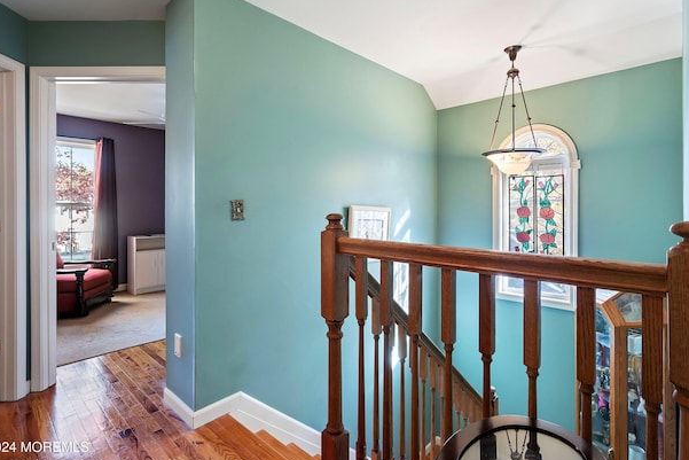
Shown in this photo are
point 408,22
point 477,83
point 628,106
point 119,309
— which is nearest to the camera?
point 408,22

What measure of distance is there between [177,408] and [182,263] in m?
0.84

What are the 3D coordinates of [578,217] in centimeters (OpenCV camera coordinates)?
(216, -12, 337)

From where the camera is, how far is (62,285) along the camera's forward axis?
13.4 feet

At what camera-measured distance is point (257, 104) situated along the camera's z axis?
2301mm

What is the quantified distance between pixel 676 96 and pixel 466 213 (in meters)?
1.94

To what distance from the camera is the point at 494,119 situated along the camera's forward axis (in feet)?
12.6

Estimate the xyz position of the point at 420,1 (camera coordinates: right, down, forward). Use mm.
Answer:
(485, -1466, 2314)

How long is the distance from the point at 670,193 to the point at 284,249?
304 cm

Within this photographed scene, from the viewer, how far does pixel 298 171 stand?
259cm

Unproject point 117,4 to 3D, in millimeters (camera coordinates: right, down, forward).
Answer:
(-1344, -1338, 2120)

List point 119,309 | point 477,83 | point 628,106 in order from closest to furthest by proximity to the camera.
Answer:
point 628,106, point 477,83, point 119,309

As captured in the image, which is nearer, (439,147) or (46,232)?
(46,232)

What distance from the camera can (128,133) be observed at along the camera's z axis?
551 cm

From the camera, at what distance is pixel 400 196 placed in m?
3.71

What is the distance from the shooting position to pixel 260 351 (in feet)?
7.68

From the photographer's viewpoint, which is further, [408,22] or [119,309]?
[119,309]

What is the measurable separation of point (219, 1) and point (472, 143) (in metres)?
2.89

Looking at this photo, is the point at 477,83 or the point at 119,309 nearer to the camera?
the point at 477,83

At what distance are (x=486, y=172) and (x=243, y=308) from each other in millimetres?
2923

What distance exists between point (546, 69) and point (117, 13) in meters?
3.40

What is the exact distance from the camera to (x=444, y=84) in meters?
3.82

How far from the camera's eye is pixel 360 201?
10.5 ft
